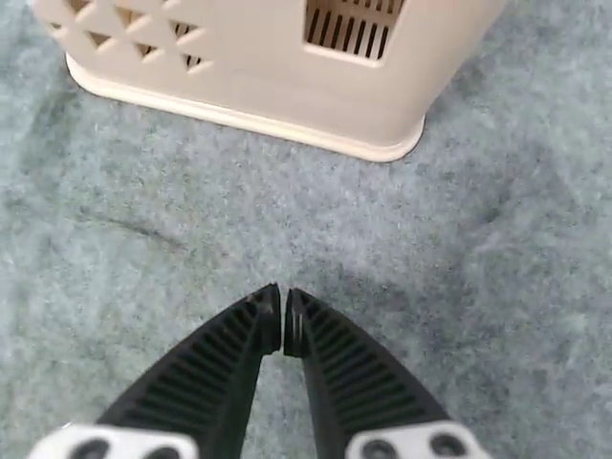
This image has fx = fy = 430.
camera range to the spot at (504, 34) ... 19.1 cm
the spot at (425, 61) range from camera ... 11.6 cm
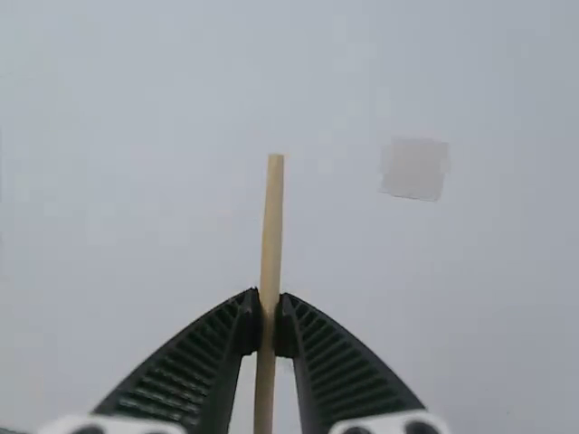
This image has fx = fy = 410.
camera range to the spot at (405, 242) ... 41.5 cm
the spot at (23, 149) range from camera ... 48.9 cm
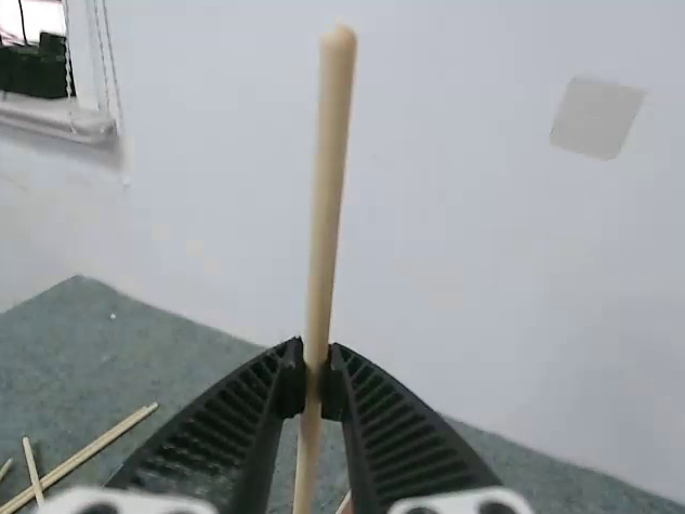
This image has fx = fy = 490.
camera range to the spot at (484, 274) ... 51.6 cm
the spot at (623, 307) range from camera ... 47.1 cm
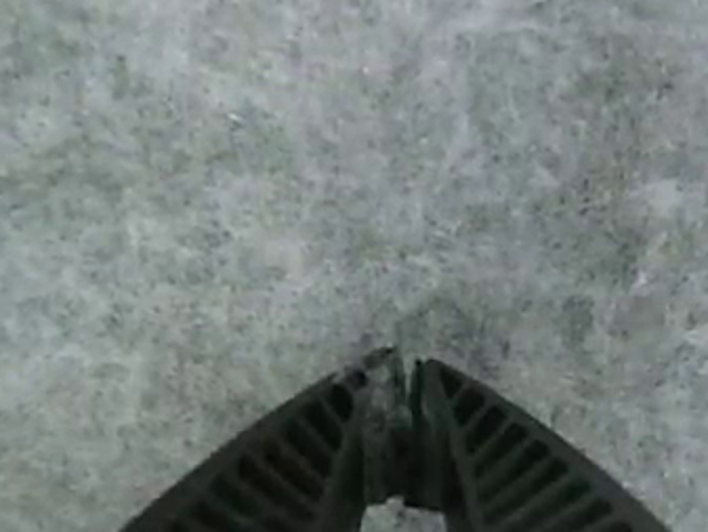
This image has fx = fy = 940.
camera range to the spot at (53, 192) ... 14.0 cm
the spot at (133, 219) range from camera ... 14.2 cm
